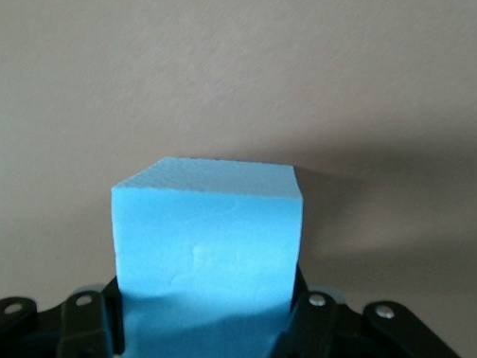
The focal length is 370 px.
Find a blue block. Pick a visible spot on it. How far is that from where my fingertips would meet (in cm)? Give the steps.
Where the fingertips would meet: pixel (217, 265), depth: about 16.4 cm
Blue block: pixel (206, 230), depth: about 11.3 cm
Ahead = object depth - fingertip depth = 11.3 - 16.4 = -5.1 cm
Right of the fingertips: about 0.0 cm
Down from the fingertips: about -3.0 cm
Straight-line distance = sqrt(ahead^2 + right^2 + down^2) = sqrt((-5.1)^2 + 0.0^2 + (-3.0)^2) = 5.9 cm
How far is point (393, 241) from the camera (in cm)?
15.9
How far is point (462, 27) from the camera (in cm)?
15.0
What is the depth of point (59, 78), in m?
0.178
